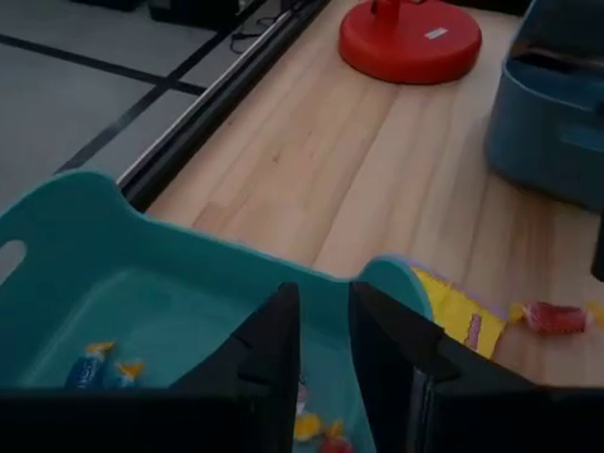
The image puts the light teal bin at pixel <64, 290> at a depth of 22.7 cm.
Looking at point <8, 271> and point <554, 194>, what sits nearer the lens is point <8, 271>.
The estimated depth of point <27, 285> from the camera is 20.5 cm.
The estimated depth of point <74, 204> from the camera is 21.4 cm.
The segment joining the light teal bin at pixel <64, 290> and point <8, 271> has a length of 3.3 cm.
